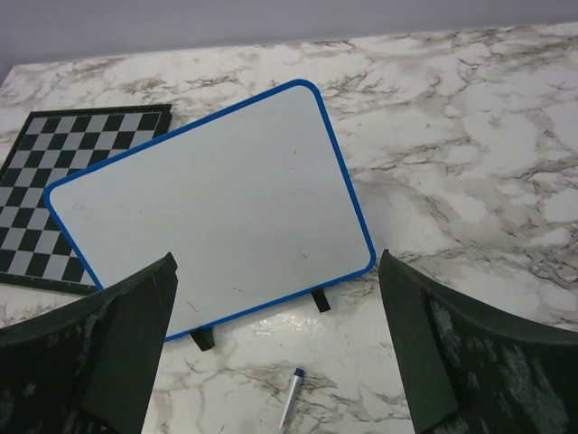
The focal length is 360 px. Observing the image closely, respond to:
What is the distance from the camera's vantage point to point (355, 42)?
0.551 meters

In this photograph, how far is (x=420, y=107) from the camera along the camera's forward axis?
476 millimetres

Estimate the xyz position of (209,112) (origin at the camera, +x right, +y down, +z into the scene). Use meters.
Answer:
(-0.134, -0.173, 0.574)

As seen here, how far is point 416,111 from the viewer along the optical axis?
475mm

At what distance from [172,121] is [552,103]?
54.2 centimetres

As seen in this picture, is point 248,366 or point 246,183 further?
point 248,366

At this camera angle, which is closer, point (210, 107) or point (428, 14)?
point (428, 14)

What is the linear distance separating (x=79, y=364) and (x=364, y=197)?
0.397 meters

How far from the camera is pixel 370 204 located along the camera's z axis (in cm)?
44.1

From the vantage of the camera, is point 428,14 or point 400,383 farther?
point 428,14

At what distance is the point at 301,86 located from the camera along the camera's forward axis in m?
0.327

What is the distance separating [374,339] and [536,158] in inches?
11.11

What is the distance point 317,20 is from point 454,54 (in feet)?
0.699

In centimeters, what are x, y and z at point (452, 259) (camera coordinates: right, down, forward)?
(17.8, 4.4, 39.1)

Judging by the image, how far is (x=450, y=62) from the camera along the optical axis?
49.1cm

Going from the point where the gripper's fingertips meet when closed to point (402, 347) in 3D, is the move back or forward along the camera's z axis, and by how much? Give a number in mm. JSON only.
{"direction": "back", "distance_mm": 30}

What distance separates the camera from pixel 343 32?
0.559m

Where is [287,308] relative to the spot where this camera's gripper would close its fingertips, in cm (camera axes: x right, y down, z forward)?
(0.2, 8.6, 26.8)

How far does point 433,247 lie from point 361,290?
9.6 cm

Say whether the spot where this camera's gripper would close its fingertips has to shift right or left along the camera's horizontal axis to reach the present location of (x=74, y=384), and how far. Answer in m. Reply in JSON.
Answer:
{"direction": "left", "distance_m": 0.043}

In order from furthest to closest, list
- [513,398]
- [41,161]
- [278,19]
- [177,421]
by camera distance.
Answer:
[41,161] → [278,19] → [177,421] → [513,398]

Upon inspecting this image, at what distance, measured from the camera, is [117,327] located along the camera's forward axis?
0.323 feet

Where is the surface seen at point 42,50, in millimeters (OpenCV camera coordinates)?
(-524, -355, 738)

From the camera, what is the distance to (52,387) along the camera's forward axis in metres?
0.072

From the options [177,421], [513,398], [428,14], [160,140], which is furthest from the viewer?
[428,14]

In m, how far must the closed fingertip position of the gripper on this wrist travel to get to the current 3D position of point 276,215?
0.218
